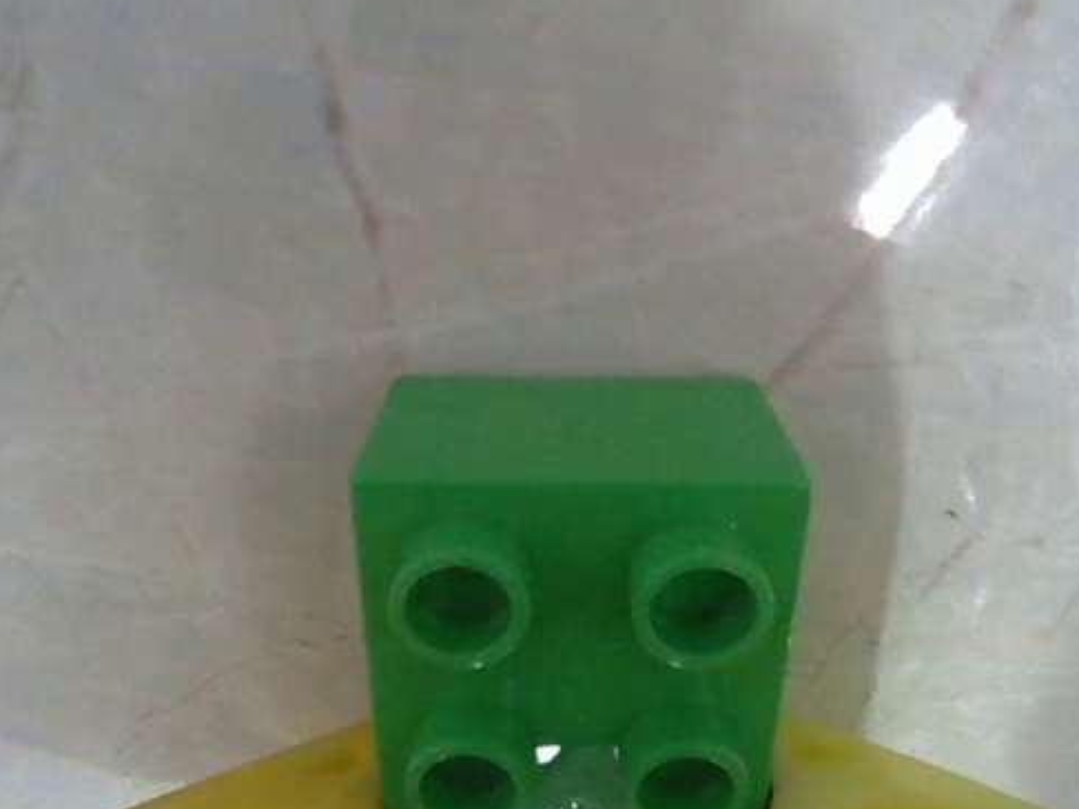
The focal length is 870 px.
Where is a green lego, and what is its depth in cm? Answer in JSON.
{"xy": [583, 541], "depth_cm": 6.1}
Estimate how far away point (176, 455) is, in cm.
7.8
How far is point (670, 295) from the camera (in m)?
0.073
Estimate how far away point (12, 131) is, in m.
0.066
